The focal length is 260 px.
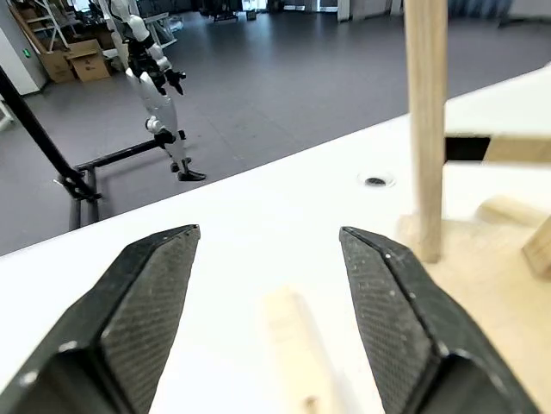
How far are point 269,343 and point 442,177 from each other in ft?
0.661

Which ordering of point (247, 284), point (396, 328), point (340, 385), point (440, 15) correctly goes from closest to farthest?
point (396, 328), point (440, 15), point (340, 385), point (247, 284)

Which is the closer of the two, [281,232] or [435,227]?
[435,227]

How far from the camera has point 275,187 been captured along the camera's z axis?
1.331 ft

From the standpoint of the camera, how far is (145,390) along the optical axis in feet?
0.205

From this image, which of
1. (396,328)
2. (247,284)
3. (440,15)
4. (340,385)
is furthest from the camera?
(247,284)

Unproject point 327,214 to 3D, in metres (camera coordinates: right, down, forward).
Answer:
(0.070, -0.009, 0.349)

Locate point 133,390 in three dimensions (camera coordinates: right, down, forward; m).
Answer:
(-0.032, 0.038, 0.058)

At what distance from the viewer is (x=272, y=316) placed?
0.767 ft

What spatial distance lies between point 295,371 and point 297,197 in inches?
9.33

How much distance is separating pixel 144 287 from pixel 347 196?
33.9 centimetres

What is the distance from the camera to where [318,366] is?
0.200 meters

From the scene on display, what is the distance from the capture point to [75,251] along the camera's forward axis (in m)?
0.357

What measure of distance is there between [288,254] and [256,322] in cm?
8.8

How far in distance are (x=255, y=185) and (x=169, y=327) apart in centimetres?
35.1

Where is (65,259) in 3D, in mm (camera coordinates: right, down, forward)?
(-281, 51, 348)

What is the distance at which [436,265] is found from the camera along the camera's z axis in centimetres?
24.5

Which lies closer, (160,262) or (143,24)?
(160,262)

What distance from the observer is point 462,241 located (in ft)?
0.856

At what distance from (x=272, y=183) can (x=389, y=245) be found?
349 millimetres

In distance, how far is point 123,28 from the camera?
111.6cm

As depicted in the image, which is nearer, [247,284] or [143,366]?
[143,366]

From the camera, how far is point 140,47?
46.24 inches
